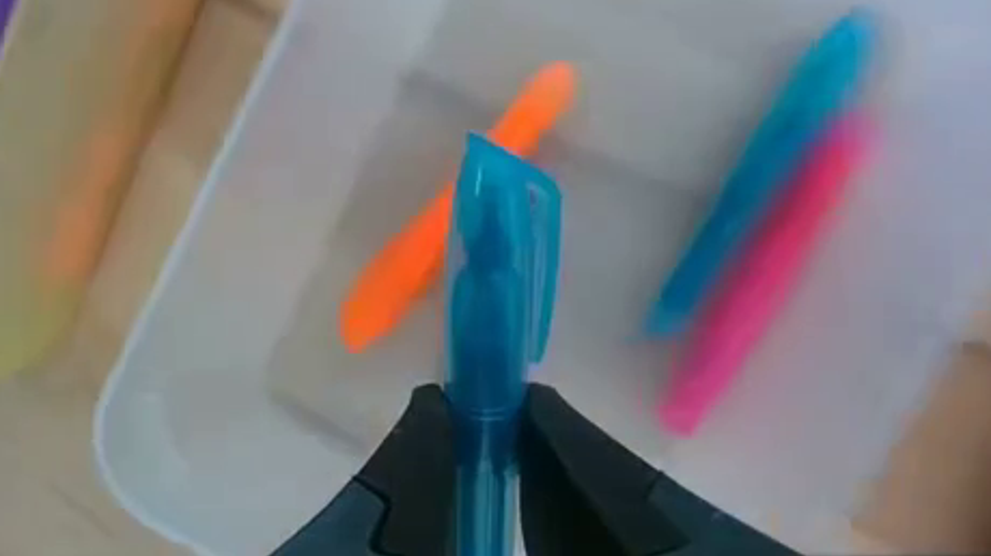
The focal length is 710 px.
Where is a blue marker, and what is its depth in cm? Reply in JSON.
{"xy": [819, 91], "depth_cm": 17.2}
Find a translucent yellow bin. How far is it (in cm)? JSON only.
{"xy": [98, 31], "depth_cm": 16.5}
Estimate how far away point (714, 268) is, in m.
0.179
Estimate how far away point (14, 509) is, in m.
0.217
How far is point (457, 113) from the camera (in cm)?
19.1
